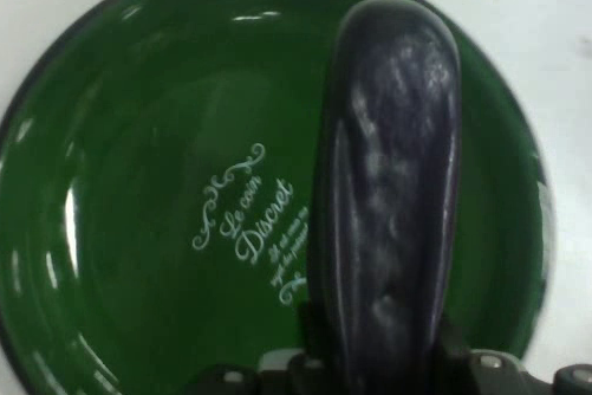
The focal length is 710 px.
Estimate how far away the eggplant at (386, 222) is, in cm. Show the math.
True size ≈ 3.2 cm
Endpoints: (311, 217), (453, 228)
Size in pixels = sqrt((453 - 311)^2 + (228 - 217)^2) = 142 px
Distance = focal length * true size / size in pixels = 710 * 3.2 / 142 = 16.0 cm
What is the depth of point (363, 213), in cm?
15.7
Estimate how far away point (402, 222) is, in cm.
15.6
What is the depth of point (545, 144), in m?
0.320
